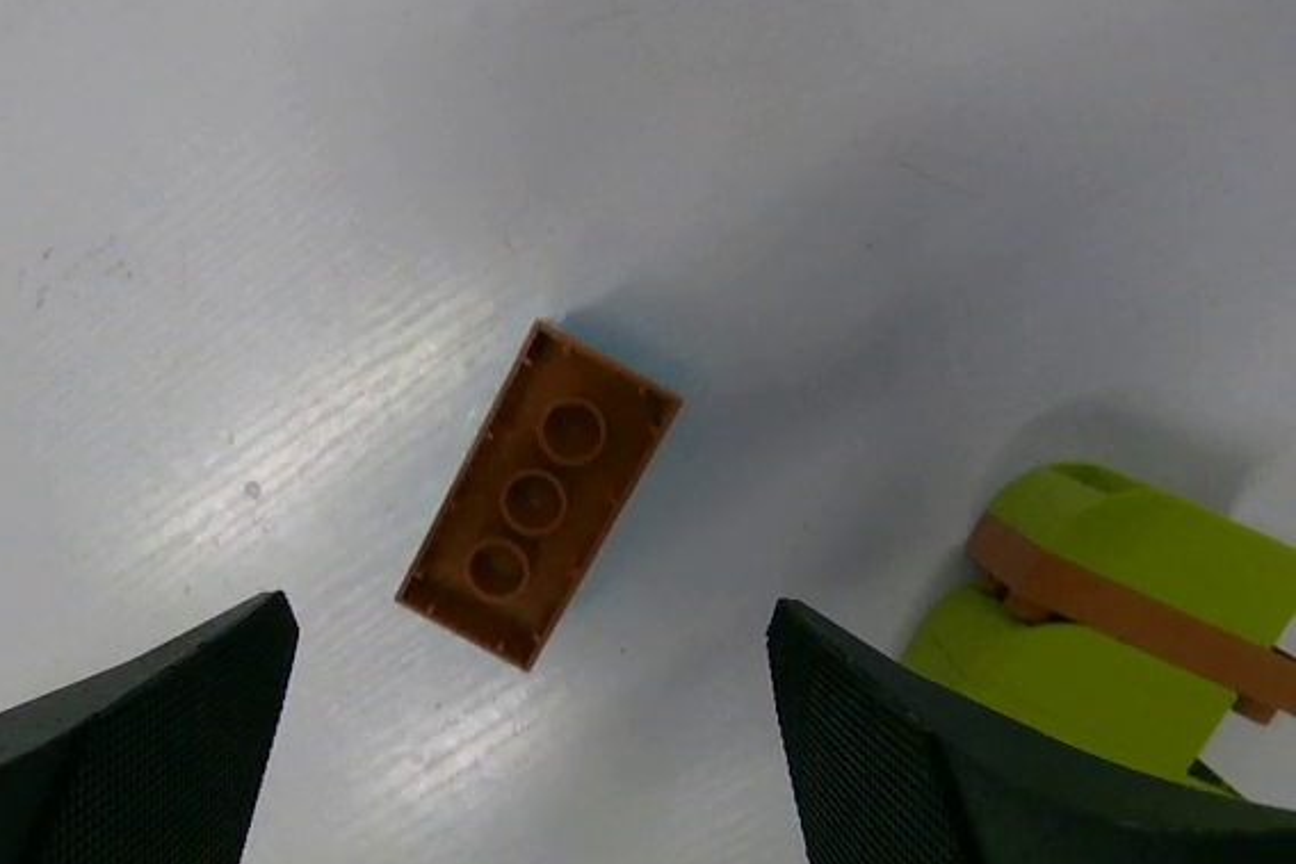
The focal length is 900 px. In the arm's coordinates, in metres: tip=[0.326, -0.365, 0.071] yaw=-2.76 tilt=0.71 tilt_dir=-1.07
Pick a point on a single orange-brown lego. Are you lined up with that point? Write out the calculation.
Single orange-brown lego: at (539, 498)
Going straight down, the gripper lands at: (549, 567)
Error right in the picture ≈ -0.002 m
Error up in the picture ≈ 0.015 m
Picture right, in the arm's axes = (cos(yaw), sin(yaw)) = (cos(-2.76), sin(-2.76)) = (-0.928, -0.372)
Picture up, in the arm's axes = (-sin(yaw), cos(yaw)) = (0.372, -0.928)
Move = error right × picture right + error up × picture up = -0.002 × (-0.928, -0.372) + 0.015 × (0.372, -0.928) = (0.007, -0.013) m
Target = tip + move = (0.326, -0.365) + (0.007, -0.013) = (0.333, -0.378) m
Distance to move = √(0.007² + (-0.013)²) = 0.015 m
Lined up (within 0.02 m)? 0.015 < 0.02, so yes
